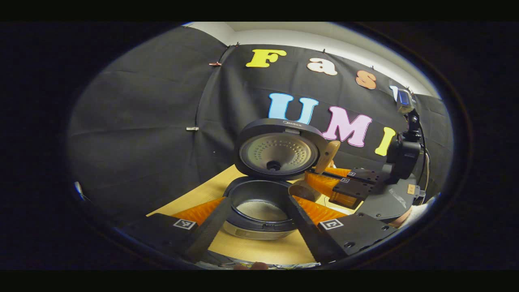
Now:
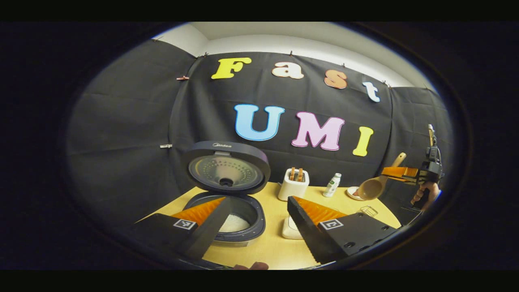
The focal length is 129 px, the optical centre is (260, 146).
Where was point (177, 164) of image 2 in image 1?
[201, 148]
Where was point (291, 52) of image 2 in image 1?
[324, 50]
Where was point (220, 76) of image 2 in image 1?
[255, 65]
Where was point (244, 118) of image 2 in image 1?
[278, 107]
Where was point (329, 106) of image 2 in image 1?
[359, 104]
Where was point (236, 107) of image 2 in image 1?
[271, 95]
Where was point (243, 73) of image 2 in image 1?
[278, 64]
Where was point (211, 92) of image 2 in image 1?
[245, 79]
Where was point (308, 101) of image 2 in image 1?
[340, 97]
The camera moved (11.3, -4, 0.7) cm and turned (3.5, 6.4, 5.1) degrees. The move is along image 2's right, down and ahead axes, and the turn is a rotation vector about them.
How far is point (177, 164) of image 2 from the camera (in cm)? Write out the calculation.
Match in image 1: (201, 148)
Lens distortion: too large to triangulate
Depth ≈ 91.5 cm
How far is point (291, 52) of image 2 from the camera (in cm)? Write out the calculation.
Match in image 1: (324, 50)
Lens distortion: too large to triangulate
Depth ≈ 69.3 cm
